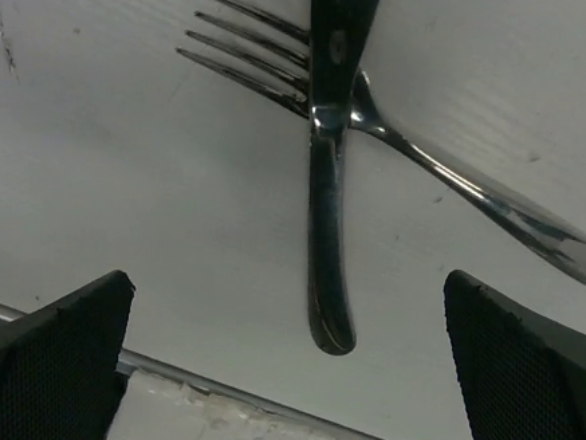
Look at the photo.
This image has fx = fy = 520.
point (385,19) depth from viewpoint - 16.0 cm
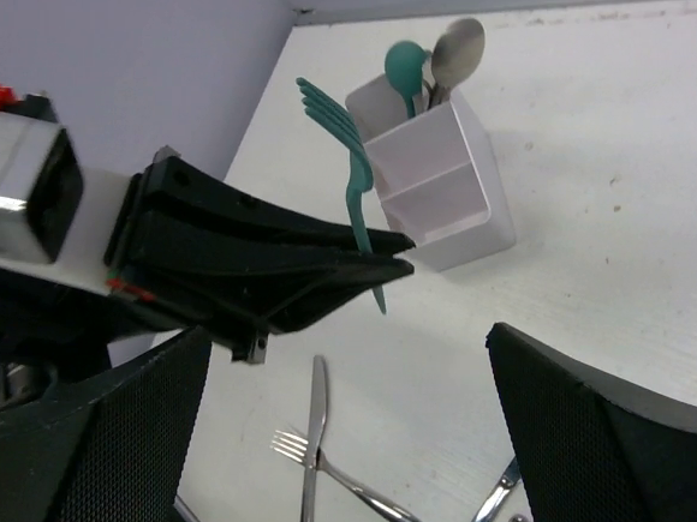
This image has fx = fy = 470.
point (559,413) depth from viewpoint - 9.8 cm
